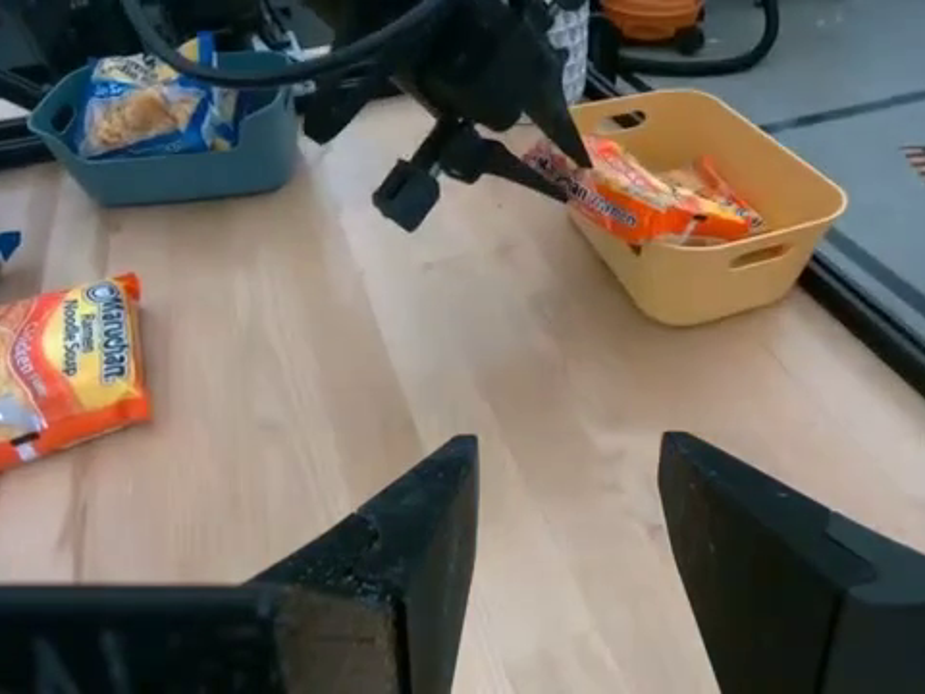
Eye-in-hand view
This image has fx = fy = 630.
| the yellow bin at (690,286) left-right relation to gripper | Right. |
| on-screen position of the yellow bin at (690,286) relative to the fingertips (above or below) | Above. |
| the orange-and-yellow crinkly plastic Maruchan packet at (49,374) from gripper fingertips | 38.3 cm. |
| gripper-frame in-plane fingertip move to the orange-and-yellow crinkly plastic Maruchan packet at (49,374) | Left 28.4 cm, then down 8.7 cm. |
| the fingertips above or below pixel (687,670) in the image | Above. |
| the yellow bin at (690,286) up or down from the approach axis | Down. |
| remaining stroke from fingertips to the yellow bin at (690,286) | 28.1 cm. |
